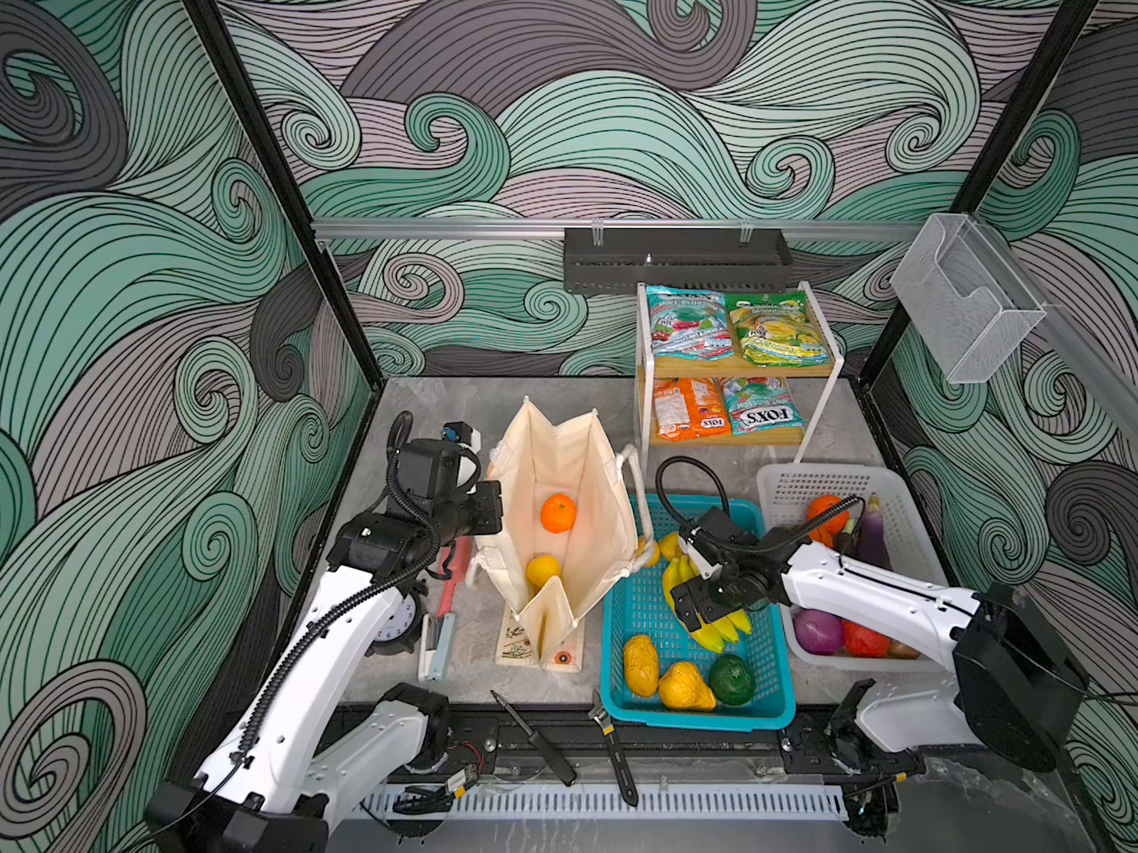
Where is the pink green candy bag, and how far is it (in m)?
(693, 324), 0.796 m
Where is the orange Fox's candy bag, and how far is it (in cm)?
(686, 408), 93.5 cm
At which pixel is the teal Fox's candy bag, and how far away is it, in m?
(745, 396), 0.947 m
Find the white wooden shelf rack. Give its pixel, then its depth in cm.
(713, 368), 78.9 cm
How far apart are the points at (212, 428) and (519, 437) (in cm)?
44.7
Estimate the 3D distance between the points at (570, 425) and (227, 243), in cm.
59.1
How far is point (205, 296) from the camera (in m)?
0.74
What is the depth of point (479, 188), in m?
0.93
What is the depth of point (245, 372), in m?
0.83
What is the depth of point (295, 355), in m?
0.96
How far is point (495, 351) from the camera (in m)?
1.23
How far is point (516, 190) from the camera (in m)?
0.93
